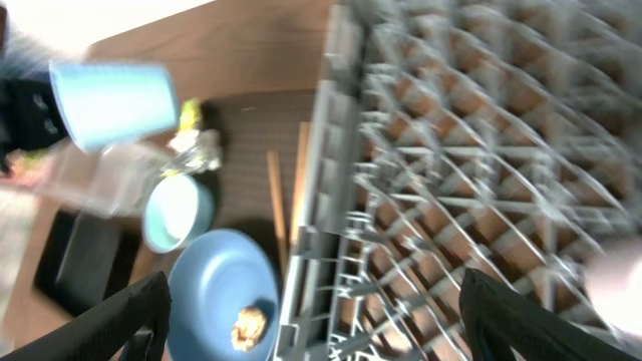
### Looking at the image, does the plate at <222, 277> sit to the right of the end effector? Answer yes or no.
no

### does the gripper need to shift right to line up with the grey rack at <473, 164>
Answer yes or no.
yes

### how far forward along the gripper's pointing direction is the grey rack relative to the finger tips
24.2 cm

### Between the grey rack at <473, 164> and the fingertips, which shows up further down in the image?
the fingertips

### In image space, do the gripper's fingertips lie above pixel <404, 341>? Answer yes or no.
yes

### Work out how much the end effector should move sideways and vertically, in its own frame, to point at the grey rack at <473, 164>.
right: 16.0 cm, then down: 5.6 cm

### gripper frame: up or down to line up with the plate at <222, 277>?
down

